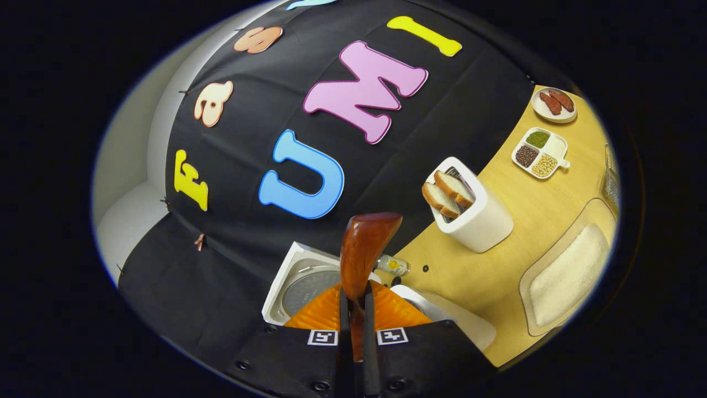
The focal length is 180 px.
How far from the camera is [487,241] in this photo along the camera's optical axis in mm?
306

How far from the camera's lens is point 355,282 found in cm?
10.0

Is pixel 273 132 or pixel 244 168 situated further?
pixel 244 168

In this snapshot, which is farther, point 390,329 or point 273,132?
point 273,132

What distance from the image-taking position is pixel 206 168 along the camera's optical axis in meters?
0.594

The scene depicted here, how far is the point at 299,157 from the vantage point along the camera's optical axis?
58.2 cm

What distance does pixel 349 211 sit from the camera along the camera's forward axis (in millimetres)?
666

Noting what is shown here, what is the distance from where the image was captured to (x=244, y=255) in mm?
709

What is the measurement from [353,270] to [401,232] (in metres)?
0.637

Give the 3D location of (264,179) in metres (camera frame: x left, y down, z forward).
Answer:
(0.346, -0.103, 0.625)

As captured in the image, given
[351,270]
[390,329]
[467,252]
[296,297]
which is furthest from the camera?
[467,252]

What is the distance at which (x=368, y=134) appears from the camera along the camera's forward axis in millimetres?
534

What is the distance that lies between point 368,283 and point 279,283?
0.224 metres

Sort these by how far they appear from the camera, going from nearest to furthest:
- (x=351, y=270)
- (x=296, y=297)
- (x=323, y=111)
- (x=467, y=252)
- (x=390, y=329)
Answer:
(x=390, y=329) → (x=351, y=270) → (x=296, y=297) → (x=467, y=252) → (x=323, y=111)

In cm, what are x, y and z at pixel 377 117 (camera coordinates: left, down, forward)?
(-7.7, -31.0, 50.3)

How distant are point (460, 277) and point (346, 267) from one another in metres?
0.425

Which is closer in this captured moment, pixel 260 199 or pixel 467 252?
pixel 467 252

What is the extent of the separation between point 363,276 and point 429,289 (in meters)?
0.466

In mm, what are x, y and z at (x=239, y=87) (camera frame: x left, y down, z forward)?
(448, -521, 437)

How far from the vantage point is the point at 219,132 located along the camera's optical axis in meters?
0.533

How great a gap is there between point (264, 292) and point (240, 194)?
0.603m

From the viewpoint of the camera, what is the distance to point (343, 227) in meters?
0.711

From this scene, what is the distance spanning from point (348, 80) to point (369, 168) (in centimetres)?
35.6
